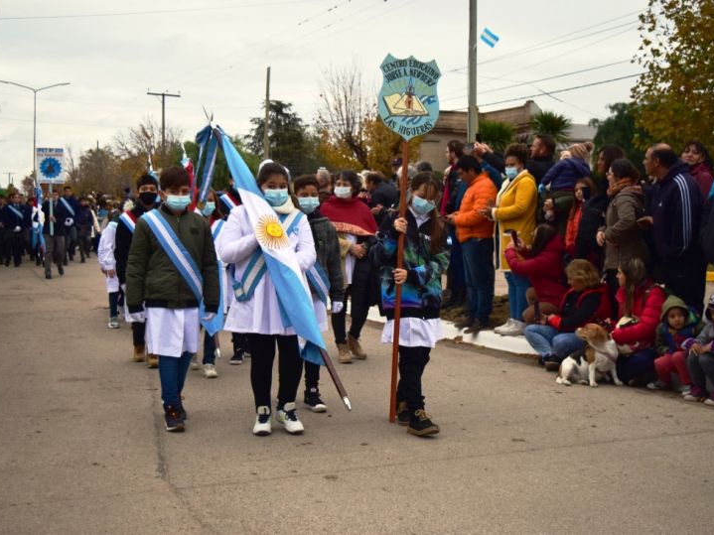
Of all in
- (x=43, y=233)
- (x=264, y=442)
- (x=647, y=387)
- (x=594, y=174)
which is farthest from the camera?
(x=594, y=174)

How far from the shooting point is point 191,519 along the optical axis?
511 cm

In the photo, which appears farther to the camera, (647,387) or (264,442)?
(647,387)

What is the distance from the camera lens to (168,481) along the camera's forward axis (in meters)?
5.82

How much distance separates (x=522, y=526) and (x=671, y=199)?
4864 mm

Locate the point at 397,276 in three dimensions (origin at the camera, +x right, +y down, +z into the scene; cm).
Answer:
(30, 7, 711)

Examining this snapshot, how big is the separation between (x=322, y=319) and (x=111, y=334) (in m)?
6.06

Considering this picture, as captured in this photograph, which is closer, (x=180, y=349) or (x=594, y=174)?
(x=180, y=349)

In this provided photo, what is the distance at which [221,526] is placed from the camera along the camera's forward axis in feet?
16.4

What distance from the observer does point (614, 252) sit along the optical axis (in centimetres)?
954

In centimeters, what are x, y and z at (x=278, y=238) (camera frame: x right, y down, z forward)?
(-57, -21, 705)

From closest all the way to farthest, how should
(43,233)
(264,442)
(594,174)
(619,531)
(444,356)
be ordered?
(619,531) → (264,442) → (444,356) → (43,233) → (594,174)

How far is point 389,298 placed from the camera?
739 centimetres

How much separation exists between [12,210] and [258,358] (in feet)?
79.3

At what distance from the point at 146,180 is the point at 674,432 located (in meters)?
5.81

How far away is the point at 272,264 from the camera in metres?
6.99

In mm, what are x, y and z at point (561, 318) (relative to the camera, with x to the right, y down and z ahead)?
(2031, 503, 9593)

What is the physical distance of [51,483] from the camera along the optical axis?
5763 mm

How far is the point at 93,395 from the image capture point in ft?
28.1

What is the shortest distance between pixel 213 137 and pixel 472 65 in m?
12.9

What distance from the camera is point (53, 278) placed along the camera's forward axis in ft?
76.4

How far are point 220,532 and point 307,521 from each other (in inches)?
18.1

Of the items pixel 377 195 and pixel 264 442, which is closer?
pixel 264 442
